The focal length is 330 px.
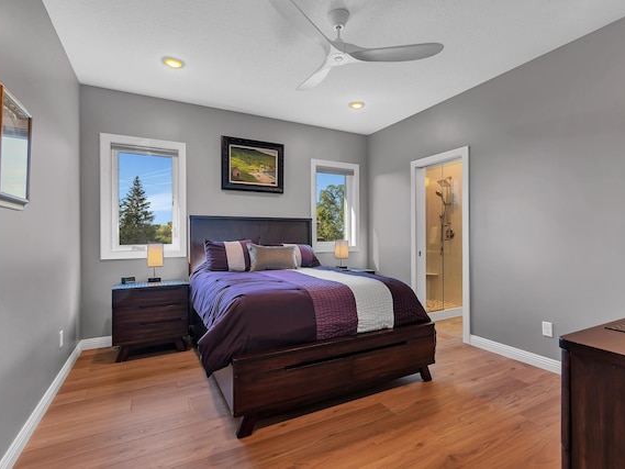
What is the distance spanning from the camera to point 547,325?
8.86 feet

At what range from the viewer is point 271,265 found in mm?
3542

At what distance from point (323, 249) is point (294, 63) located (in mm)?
2527

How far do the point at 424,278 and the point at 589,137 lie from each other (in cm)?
229

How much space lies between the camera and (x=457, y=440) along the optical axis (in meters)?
1.80

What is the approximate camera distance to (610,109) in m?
2.32

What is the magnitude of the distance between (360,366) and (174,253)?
8.33 feet

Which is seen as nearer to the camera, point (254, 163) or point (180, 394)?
point (180, 394)

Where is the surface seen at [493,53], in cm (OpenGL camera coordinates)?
(152, 152, -270)

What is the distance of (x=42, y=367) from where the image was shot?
85.2 inches

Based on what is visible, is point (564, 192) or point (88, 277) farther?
point (88, 277)

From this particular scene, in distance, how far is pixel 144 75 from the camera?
318 cm

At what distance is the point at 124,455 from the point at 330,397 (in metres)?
1.17

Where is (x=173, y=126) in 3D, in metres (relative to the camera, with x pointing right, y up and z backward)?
(-1.58, 1.23, -3.78)

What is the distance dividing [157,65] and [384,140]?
2.98 meters

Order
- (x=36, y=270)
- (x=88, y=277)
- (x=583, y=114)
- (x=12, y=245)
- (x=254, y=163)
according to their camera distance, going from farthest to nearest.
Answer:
(x=254, y=163) > (x=88, y=277) > (x=583, y=114) > (x=36, y=270) > (x=12, y=245)

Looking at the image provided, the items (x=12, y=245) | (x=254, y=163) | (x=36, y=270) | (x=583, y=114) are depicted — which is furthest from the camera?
(x=254, y=163)

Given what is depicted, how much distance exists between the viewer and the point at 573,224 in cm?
253

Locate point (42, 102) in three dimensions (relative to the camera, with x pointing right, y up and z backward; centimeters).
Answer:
(-177, 86, -220)

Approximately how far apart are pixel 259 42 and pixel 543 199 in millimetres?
2693

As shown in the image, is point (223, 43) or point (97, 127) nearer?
point (223, 43)

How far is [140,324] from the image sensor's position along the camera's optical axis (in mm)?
3133

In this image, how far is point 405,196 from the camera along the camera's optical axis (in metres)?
4.27
